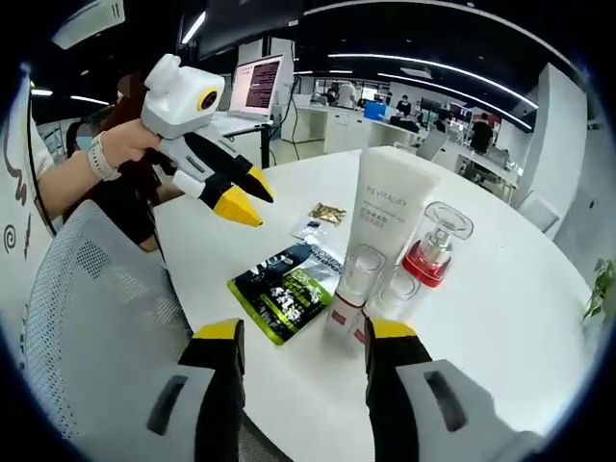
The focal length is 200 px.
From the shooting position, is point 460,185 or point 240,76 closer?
point 240,76

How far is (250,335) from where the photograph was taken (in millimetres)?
204

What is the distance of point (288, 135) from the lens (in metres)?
3.370

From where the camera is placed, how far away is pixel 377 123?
220.8 cm

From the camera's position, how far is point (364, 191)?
0.148 m

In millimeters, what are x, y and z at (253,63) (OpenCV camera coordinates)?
(-191, -627, 544)

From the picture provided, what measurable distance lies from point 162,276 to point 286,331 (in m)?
0.207

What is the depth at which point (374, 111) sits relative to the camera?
229.5 cm

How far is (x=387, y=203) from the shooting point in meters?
0.139

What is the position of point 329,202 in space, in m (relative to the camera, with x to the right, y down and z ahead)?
(0.055, -0.065, 0.449)

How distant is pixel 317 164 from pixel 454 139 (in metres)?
3.112

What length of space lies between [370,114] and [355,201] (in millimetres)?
2809

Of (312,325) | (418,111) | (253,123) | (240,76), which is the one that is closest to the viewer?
(312,325)

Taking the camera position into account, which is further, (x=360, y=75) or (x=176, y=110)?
(x=360, y=75)

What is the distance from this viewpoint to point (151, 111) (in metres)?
0.123

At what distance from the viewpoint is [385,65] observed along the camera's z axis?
349.9 centimetres

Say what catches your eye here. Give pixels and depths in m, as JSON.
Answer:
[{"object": "tube", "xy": [381, 219], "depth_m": 0.146}, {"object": "flat sachets", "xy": [286, 289], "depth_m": 0.256}]

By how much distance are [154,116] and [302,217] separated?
12.25 inches
